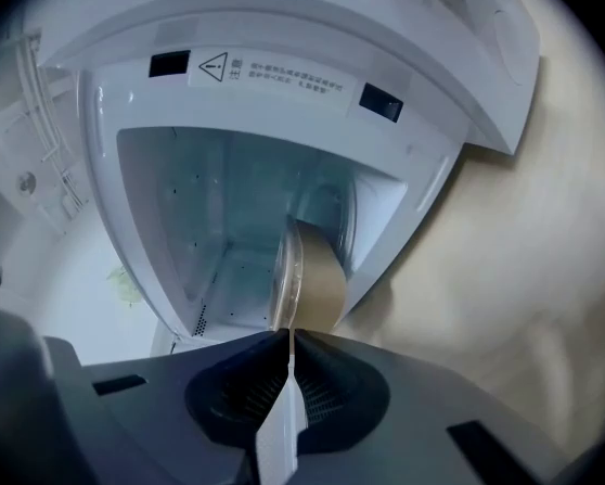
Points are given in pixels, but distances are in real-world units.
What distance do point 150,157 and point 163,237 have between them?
74 millimetres

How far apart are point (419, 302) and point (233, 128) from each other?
0.577ft

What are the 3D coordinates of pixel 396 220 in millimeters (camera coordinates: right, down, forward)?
(69, -16, 112)

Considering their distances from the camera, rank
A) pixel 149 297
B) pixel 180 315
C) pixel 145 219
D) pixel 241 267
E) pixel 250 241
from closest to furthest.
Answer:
pixel 145 219 → pixel 149 297 → pixel 180 315 → pixel 241 267 → pixel 250 241

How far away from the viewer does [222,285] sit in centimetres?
30.5

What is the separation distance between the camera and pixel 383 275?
0.536 feet

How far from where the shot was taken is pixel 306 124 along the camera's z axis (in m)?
0.071

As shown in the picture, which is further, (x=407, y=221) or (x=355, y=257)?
(x=355, y=257)

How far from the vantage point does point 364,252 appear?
0.135 metres

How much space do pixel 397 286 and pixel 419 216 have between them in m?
0.070

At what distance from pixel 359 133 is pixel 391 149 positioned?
0.022 metres

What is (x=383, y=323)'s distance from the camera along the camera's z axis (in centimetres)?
14.8

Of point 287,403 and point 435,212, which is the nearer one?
point 435,212

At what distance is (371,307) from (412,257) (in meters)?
0.073

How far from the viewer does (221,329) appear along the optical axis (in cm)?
23.5

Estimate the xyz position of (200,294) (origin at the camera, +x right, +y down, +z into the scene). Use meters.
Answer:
(-0.185, 0.094, 0.255)

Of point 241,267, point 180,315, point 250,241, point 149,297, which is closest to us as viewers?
point 149,297

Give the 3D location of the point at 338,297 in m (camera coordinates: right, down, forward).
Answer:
(0.032, 0.048, 0.136)

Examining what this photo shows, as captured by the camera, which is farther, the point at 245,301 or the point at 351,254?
the point at 245,301

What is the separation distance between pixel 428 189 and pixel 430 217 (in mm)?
34

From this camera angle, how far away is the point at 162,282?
13.0 centimetres

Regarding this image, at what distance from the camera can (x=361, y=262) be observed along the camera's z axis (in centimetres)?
13.7

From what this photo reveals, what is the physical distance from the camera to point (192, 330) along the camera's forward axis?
0.694 feet
